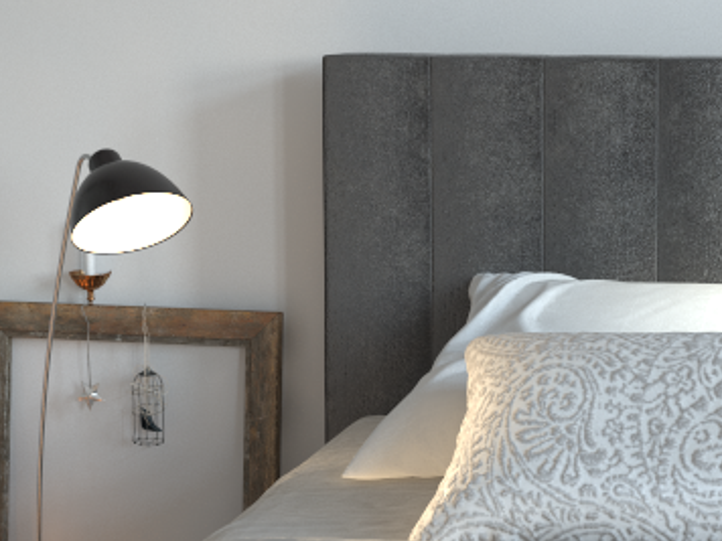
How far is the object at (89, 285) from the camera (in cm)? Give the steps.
Edges: (91, 254), (80, 401)
True size ≈ 24.1 cm
Apparent size = √((91 - 80)² + (401 - 254)²) = 147 px
Focal length ≈ 1800 px
Distance from the camera = focal length · true size / apparent size = 1800 · 24.1 / 147 = 295.1 cm
